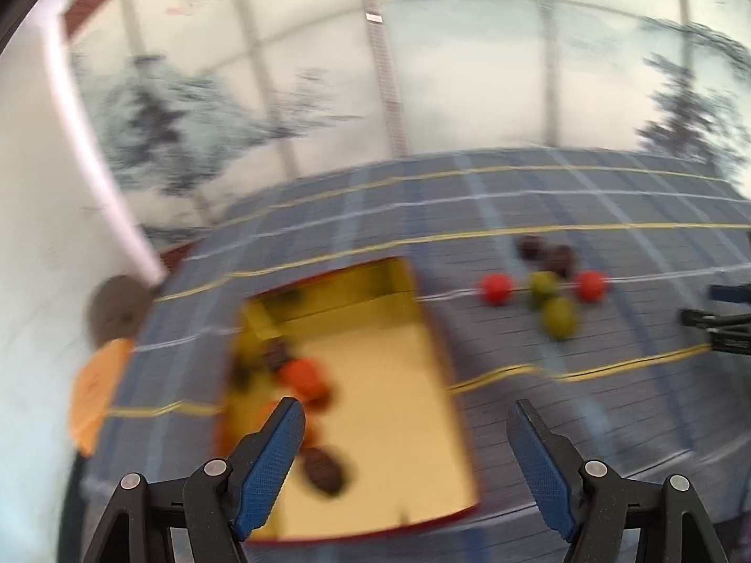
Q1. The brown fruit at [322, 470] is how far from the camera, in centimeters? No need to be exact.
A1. Depth: 20cm.

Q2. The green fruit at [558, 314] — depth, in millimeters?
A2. Maybe 252mm.

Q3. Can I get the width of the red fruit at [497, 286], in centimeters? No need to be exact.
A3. roughly 3cm

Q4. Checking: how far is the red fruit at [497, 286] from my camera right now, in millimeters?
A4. It's roughly 293mm from the lens.

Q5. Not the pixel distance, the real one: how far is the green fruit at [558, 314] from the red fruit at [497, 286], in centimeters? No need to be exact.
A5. They're about 7cm apart.

